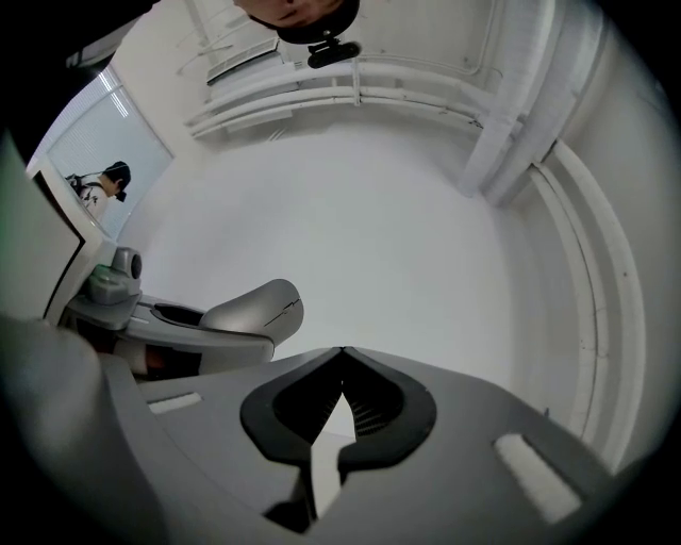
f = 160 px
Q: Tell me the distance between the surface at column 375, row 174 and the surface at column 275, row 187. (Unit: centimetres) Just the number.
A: 62.9
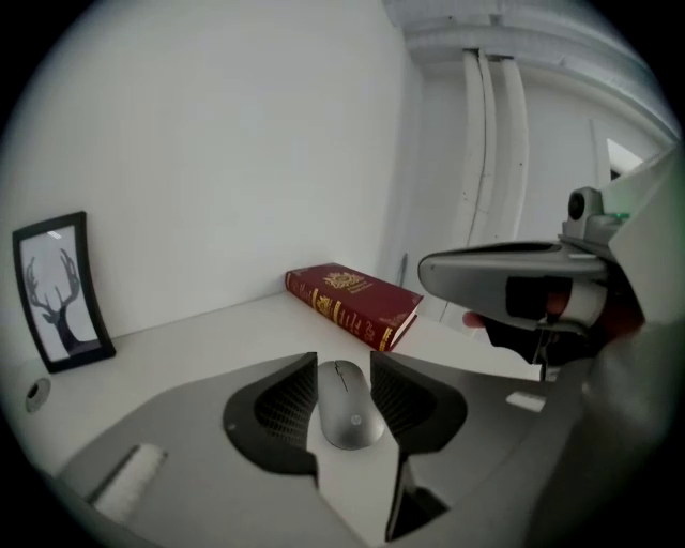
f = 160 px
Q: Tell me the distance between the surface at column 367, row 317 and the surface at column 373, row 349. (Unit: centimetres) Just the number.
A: 5.4
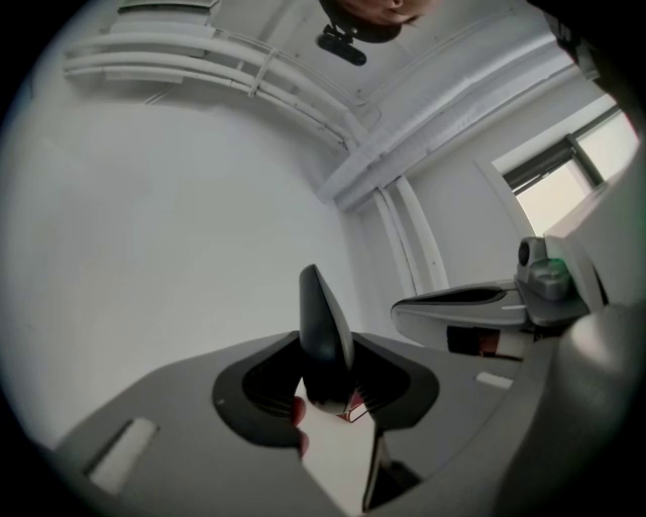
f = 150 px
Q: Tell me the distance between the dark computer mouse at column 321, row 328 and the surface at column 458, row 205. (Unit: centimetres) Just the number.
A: 119.7
